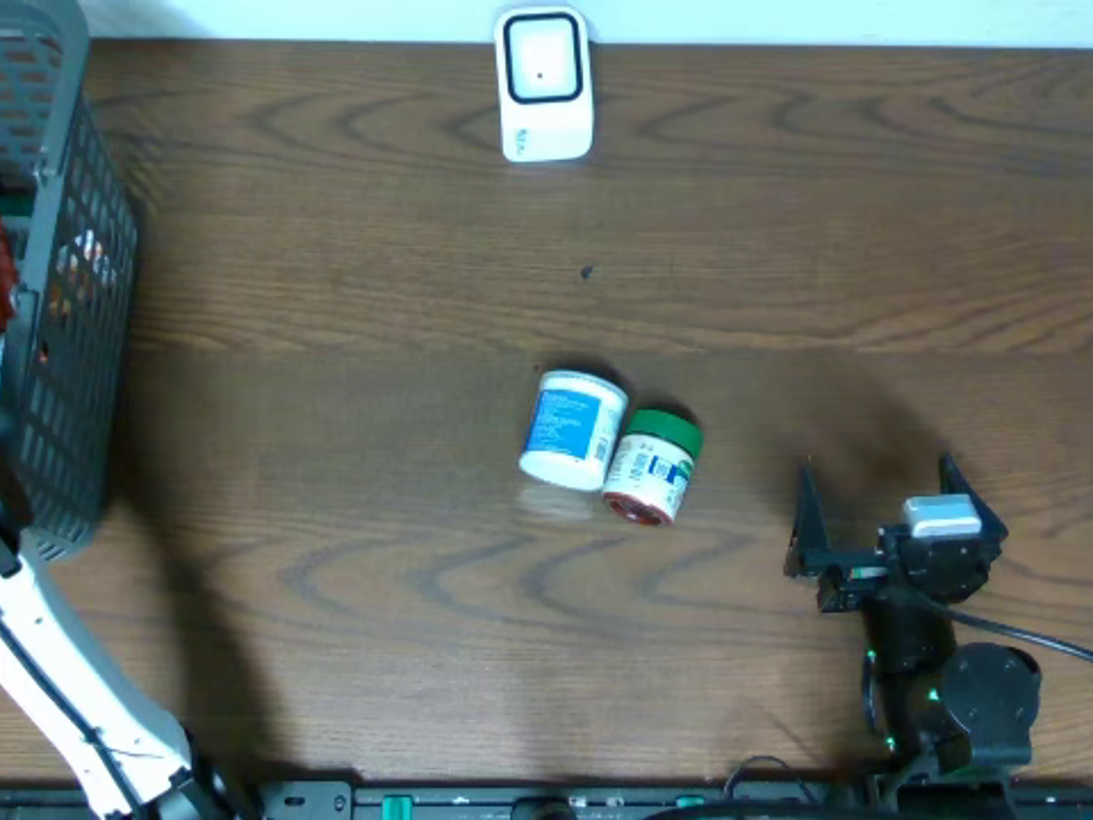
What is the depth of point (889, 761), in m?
0.713
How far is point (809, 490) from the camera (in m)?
0.743
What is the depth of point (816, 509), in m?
0.730
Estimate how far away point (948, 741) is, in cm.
61.5
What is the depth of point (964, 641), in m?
0.608
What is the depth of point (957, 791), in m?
0.651
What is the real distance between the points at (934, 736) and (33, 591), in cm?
54.1
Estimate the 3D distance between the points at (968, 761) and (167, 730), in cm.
49.9
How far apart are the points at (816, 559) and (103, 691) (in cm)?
46.7
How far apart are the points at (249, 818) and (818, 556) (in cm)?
43.2
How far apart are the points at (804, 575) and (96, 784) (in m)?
0.489
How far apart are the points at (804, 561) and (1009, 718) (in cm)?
16.0
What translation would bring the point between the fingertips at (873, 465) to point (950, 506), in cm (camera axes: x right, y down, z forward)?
5.3, 2.9, -0.9
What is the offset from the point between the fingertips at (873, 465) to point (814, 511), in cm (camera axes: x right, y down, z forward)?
-5.4, 3.0, -3.5
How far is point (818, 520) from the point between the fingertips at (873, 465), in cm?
7.6
